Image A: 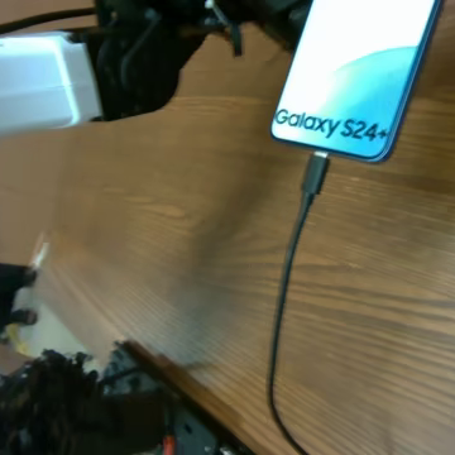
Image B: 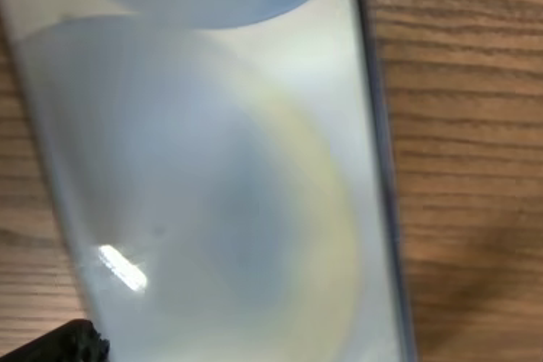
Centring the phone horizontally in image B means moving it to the right.
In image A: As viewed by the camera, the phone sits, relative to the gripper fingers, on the right.
